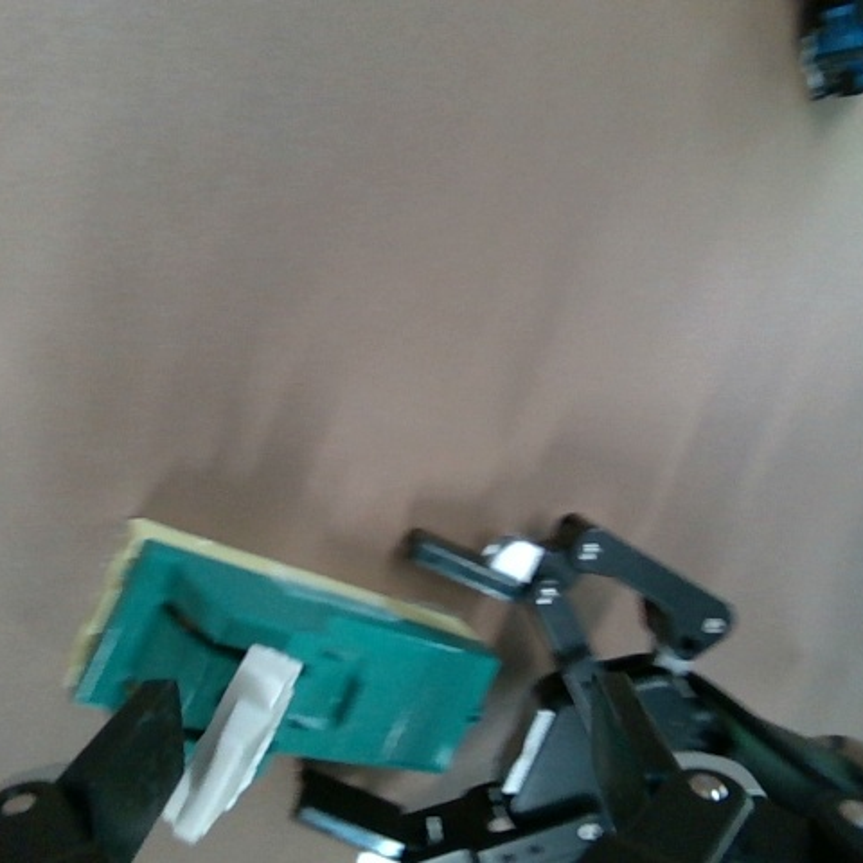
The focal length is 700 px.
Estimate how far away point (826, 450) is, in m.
0.334
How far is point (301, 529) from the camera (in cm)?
21.6
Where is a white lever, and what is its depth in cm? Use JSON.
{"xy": [232, 741], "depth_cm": 14.6}
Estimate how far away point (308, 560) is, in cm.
21.9
